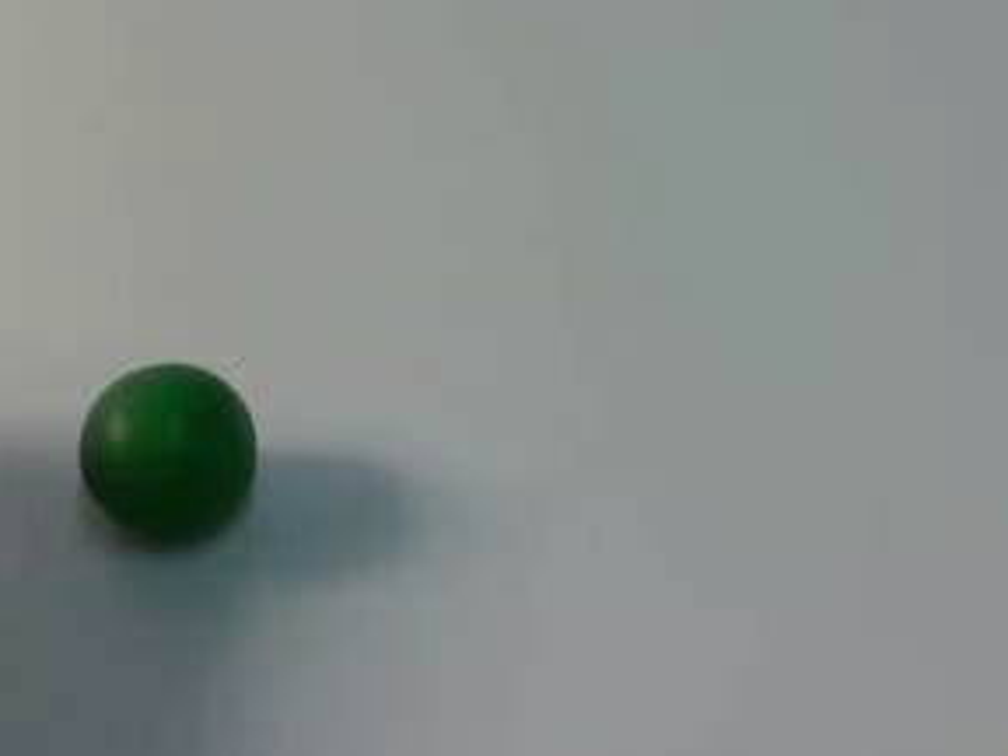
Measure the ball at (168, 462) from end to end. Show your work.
Real size ≈ 4.5 cm
Edge pixels: (168, 365), (168, 547)
Size in the image = 547 - 365 = 182 px
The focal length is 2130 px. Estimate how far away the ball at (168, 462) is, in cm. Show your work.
Depth = focal length * real size / size in the image = 2130 * 4.5 / 182 = 52.7 cm
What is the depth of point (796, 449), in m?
0.549
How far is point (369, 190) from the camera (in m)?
0.640
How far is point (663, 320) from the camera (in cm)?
58.8
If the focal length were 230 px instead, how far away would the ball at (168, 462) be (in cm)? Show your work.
Depth = focal length * real size / size in the image = 230 * 4.5 / 182 = 5.7 cm
